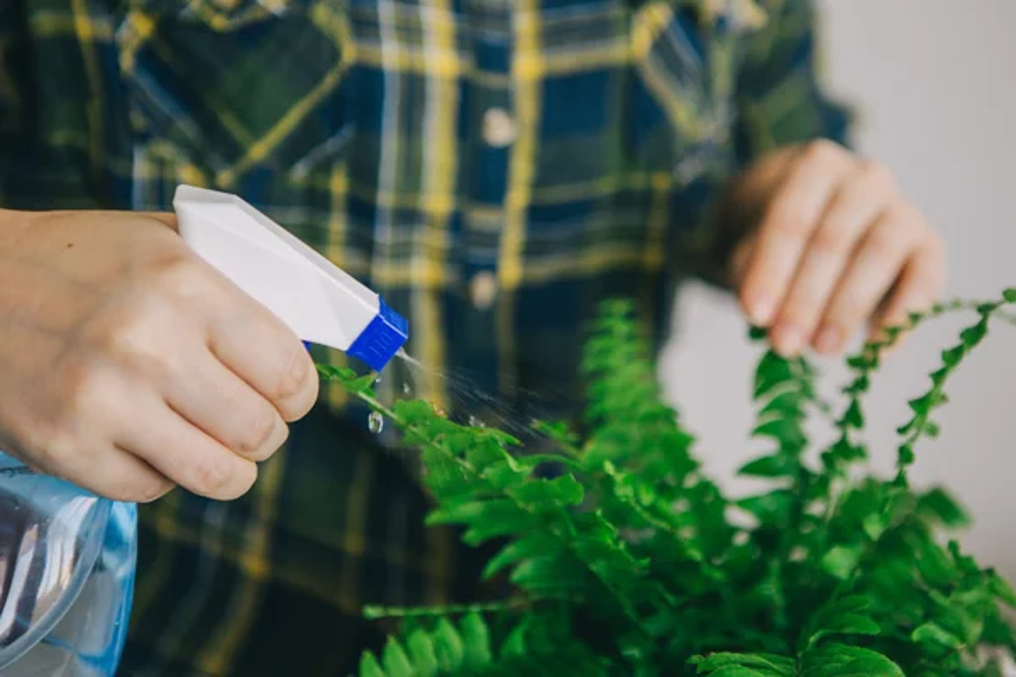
The spray bottle nozzle located at (x=288, y=276) lies at roughly 18.8 in from the camera.
In the comparison between the point at (x=19, y=305) and the point at (x=837, y=483), the closer to the camera is the point at (x=19, y=305).
The spray bottle nozzle located at (x=288, y=276) and the point at (x=613, y=554) are 6.5 in apart.
The point at (x=92, y=273) and the point at (x=19, y=305) sit about 1.3 in from each other.
Looking through the camera, the point at (x=92, y=273) is about 19.4 in away.
